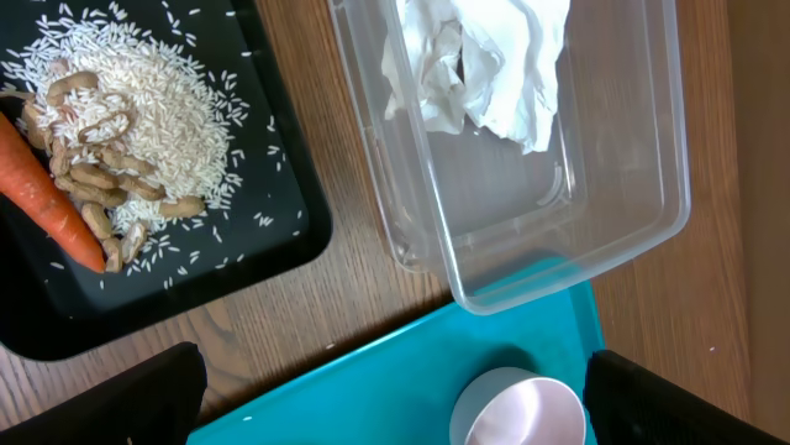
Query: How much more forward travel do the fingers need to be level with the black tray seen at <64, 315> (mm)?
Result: 126 millimeters.
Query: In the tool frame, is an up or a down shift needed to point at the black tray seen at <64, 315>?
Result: Down.
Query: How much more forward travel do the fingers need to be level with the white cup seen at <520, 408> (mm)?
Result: 185 millimeters.
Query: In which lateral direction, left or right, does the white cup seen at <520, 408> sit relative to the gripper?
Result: Right.
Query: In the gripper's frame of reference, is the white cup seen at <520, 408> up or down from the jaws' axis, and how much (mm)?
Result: Down 242 millimeters.
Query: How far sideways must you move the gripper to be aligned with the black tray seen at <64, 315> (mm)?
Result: Left 207 millimeters.
